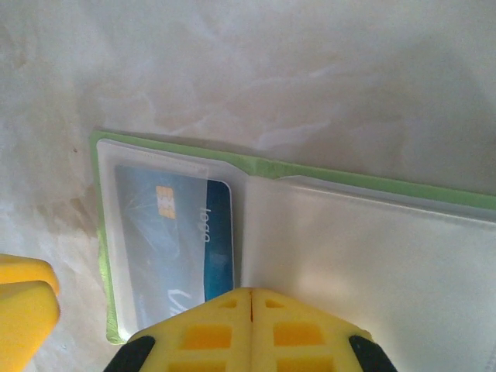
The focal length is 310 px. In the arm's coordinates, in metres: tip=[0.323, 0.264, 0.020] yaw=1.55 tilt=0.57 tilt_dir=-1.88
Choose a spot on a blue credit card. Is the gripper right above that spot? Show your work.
Blue credit card: at (178, 235)
Where the gripper would land: (265, 287)
Offset right in the image ≈ -0.029 m
Offset up in the image ≈ 0.015 m
Image right, in the arm's axes = (cos(yaw), sin(yaw)) = (cos(1.55), sin(1.55)) = (0.021, 1.000)
Image up, in the arm's axes = (-sin(yaw), cos(yaw)) = (-1.000, 0.021)
Move = offset right × image right + offset up × image up = -0.029 × (0.021, 1.000) + 0.015 × (-1.000, 0.021) = (-0.016, -0.029) m
New position = tip + move = (0.323, 0.264) + (-0.016, -0.029) = (0.307, 0.235) m
Distance to move = √((-0.016)² + (-0.029)²) = 0.033 m
Lined up (within 0.02 m)? 0.033 ≥ 0.02, so no
